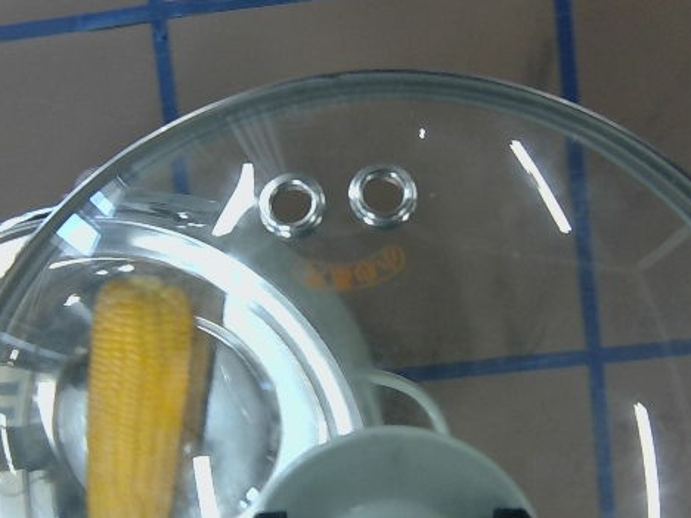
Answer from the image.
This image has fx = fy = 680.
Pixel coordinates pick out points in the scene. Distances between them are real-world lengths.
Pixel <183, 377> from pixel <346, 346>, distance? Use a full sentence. As the crow flies, pixel <183, 377> to pixel <346, 346> is 0.067 m.
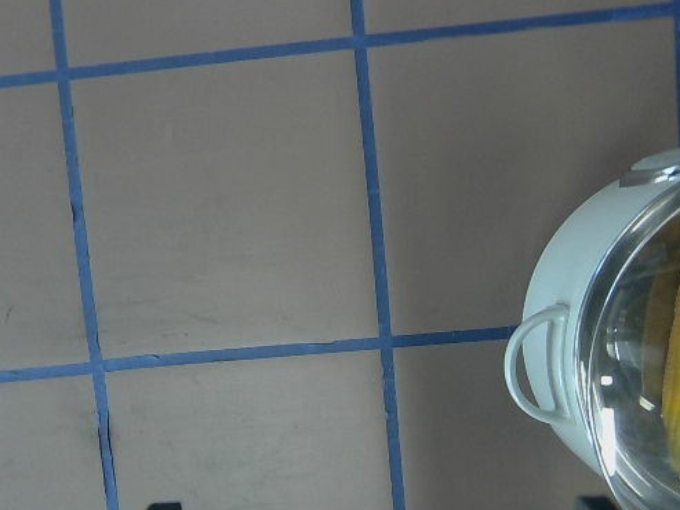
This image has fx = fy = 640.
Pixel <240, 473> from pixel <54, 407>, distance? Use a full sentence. As the crow flies, pixel <240, 473> to pixel <54, 407> is 0.166 m.
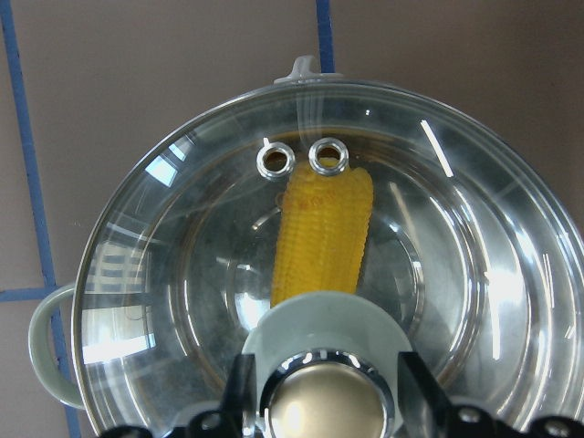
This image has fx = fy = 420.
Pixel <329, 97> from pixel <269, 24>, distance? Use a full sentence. As the crow flies, pixel <329, 97> to pixel <269, 24> is 0.143 m.
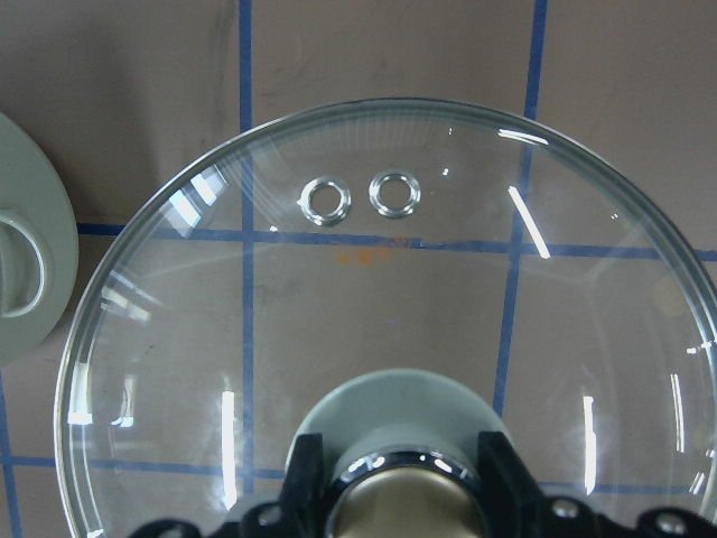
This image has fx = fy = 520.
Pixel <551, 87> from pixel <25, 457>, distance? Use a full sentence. As the crow flies, pixel <551, 87> to pixel <25, 457> is 0.603 m.
